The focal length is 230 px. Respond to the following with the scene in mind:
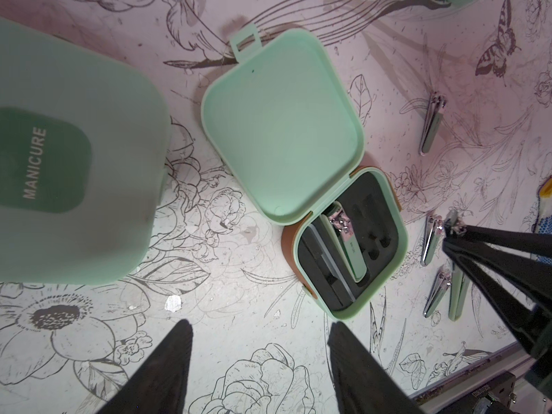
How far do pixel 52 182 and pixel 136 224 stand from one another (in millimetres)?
40

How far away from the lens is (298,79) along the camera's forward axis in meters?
0.17

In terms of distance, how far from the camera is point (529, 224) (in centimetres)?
38.5

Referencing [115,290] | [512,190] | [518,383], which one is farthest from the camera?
[518,383]

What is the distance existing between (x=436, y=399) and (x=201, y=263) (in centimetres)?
39.3

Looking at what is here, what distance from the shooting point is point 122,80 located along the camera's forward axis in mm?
107

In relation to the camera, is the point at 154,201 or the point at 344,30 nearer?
the point at 154,201

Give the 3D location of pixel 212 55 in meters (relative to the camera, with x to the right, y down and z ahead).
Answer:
(-0.042, -0.092, 0.146)

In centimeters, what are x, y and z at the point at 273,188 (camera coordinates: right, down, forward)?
(-0.3, -1.3, 18.0)

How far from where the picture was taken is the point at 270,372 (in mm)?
210

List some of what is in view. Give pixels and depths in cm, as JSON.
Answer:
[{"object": "closed case", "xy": [32, 160], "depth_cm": 9.7}]

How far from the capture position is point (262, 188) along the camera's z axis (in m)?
0.18

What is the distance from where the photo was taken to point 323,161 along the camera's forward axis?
0.20m

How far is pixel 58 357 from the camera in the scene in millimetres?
137

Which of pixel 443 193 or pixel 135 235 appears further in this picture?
pixel 443 193

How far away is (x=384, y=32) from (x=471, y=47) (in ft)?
0.41

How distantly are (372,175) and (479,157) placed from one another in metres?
0.19

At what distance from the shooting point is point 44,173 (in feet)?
0.33
